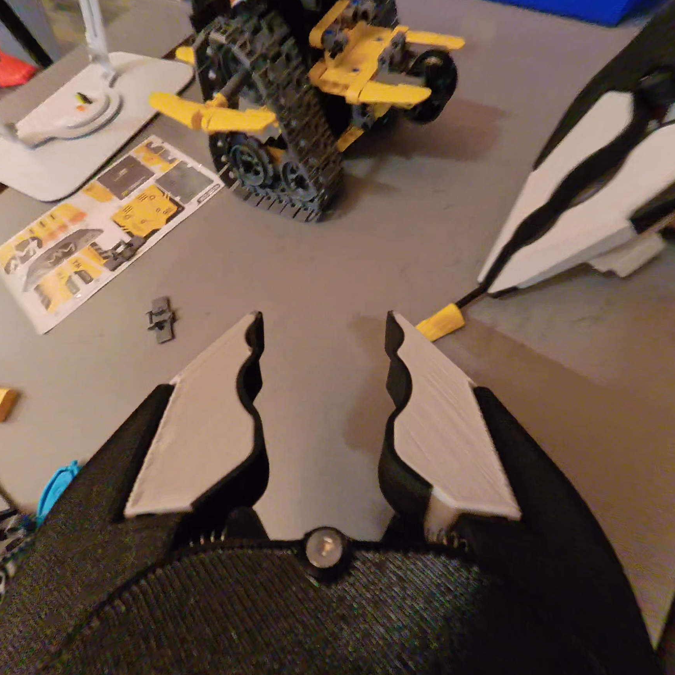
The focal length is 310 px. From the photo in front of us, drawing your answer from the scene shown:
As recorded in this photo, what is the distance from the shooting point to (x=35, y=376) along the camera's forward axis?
0.219 meters

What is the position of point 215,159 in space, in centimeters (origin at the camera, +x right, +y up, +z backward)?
(-9.3, 13.5, -24.3)

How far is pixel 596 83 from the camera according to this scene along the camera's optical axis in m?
0.165

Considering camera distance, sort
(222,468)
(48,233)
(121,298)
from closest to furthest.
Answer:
(222,468) < (121,298) < (48,233)

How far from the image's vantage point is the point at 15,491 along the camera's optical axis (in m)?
0.185

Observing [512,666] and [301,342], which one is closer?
[512,666]

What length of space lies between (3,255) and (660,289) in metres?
0.499

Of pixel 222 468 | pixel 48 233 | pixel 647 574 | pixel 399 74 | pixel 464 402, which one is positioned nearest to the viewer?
pixel 222 468

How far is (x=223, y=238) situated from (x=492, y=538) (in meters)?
0.257

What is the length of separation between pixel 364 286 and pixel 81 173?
0.314 meters

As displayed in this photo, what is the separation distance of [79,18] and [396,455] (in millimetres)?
3877

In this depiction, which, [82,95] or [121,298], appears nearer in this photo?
[121,298]

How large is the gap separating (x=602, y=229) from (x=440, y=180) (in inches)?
5.24

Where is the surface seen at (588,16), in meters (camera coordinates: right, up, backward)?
(0.226, 0.290, -0.301)

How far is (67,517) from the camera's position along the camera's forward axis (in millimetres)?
57

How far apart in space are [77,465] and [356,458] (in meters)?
0.167

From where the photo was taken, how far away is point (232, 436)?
0.075 meters

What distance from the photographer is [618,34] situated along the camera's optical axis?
293mm

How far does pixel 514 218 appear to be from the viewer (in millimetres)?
180

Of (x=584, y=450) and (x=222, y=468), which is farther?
(x=584, y=450)

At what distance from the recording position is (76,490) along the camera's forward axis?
62mm

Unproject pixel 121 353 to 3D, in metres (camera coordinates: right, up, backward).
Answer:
(-0.153, -0.012, -0.218)

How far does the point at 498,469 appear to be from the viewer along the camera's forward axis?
69mm
